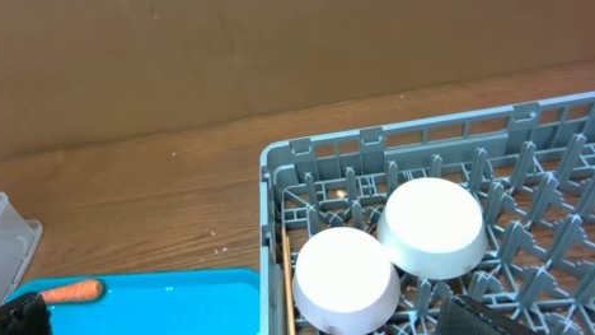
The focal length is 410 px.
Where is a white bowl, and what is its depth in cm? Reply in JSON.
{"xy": [345, 279], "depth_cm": 42.3}
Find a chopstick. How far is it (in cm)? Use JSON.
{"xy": [286, 238], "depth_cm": 56.0}
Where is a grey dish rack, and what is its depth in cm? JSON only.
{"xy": [548, 158], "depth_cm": 54.9}
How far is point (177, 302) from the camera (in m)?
0.560
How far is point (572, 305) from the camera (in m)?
0.424
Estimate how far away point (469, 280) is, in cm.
46.5
